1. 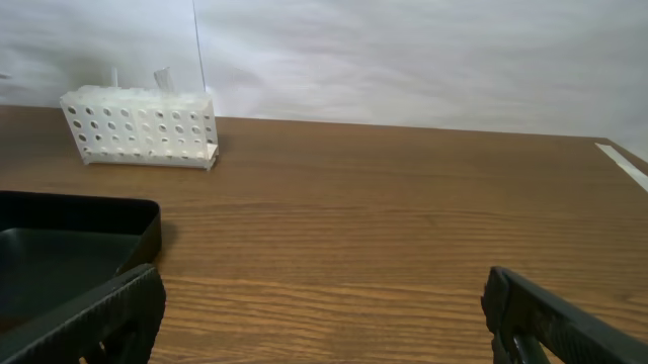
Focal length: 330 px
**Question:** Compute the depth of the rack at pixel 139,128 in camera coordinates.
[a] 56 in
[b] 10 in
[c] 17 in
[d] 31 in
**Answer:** c

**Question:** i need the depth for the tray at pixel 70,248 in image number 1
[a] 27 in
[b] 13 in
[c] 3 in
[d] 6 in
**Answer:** b

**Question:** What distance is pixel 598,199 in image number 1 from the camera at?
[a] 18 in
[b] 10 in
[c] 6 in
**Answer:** a

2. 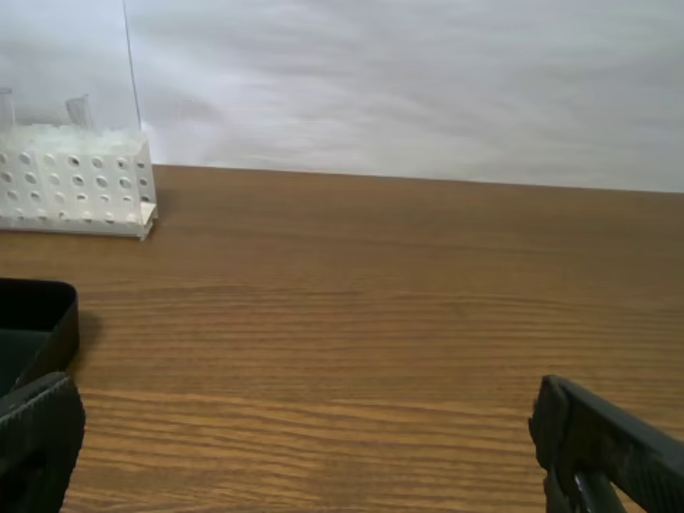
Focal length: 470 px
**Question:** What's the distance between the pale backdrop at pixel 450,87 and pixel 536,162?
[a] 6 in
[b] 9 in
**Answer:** a

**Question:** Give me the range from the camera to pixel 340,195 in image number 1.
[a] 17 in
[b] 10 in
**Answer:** a

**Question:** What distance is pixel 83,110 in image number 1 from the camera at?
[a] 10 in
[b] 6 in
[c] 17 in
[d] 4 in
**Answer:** c

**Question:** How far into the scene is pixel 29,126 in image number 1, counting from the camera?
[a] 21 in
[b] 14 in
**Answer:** a

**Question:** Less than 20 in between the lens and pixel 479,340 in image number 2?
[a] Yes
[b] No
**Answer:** a

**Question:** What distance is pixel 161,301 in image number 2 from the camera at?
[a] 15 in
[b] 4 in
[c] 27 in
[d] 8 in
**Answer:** a

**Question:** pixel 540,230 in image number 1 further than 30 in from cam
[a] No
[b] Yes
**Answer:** a

